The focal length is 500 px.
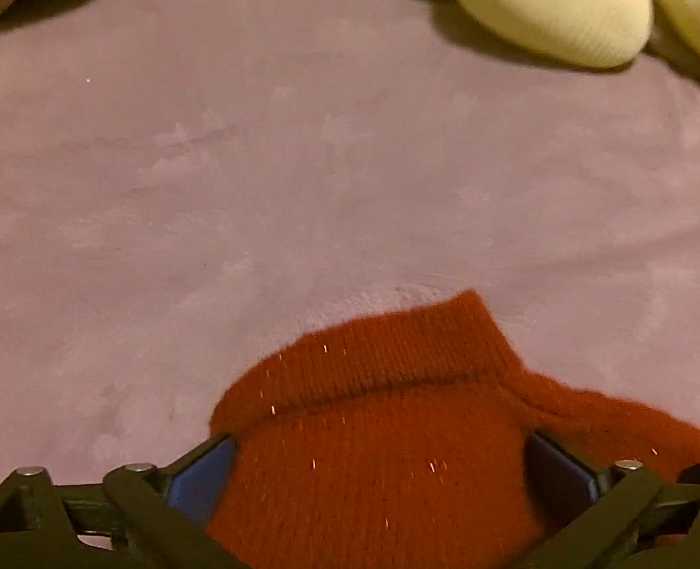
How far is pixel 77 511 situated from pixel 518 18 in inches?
13.40

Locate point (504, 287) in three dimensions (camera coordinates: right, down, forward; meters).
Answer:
(0.063, 0.001, 0.201)

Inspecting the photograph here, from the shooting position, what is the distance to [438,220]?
0.22m

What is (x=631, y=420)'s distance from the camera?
0.14 meters

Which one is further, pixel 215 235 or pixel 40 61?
pixel 40 61

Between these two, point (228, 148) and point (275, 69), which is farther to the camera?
point (275, 69)

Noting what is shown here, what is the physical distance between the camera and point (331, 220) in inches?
8.61

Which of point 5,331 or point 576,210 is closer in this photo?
point 5,331

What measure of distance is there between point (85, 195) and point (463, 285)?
0.614ft

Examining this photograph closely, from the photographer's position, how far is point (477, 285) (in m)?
0.20

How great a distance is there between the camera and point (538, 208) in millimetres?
226

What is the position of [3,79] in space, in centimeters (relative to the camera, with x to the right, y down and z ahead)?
(-26.9, -16.2, 29.6)

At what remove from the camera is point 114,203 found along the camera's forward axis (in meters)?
0.22

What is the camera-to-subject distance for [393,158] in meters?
0.24

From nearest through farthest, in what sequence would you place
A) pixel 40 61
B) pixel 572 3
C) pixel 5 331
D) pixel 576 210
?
pixel 5 331
pixel 576 210
pixel 572 3
pixel 40 61

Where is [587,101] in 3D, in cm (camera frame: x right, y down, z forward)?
(14.7, -11.7, 27.6)

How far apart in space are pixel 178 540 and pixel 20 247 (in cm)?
20.3

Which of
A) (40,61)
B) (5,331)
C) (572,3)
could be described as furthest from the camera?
(40,61)

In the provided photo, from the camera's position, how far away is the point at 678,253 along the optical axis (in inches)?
8.41

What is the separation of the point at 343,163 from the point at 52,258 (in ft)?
0.48

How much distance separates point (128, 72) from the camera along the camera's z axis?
0.29 m

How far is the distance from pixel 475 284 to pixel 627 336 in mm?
70

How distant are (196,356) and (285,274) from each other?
0.05m
